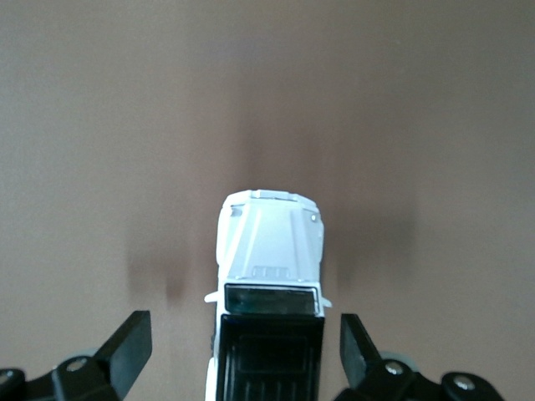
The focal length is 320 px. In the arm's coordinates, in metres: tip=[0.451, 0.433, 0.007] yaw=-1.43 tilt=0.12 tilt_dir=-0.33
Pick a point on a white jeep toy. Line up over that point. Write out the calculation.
White jeep toy: at (266, 342)
Going straight down, the gripper lands at: (248, 319)
Offset right in the picture ≈ 0.007 m
Offset up in the picture ≈ 0.003 m
Picture right, in the arm's axes = (cos(yaw), sin(yaw)) = (cos(-1.43), sin(-1.43)) = (0.140, -0.990)
Picture up, in the arm's axes = (-sin(yaw), cos(yaw)) = (0.990, 0.140)
Move = offset right × picture right + offset up × picture up = 0.007 × (0.140, -0.990) + 0.003 × (0.990, 0.140) = (0.004, -0.007) m
Goal = tip + move = (0.451, 0.433) + (0.004, -0.007) = (0.455, 0.426) m
Length of the move = √(0.004² + (-0.007)²) = 0.008 m
Lined up already (within 0.02 m)? 0.008 < 0.02, so yes
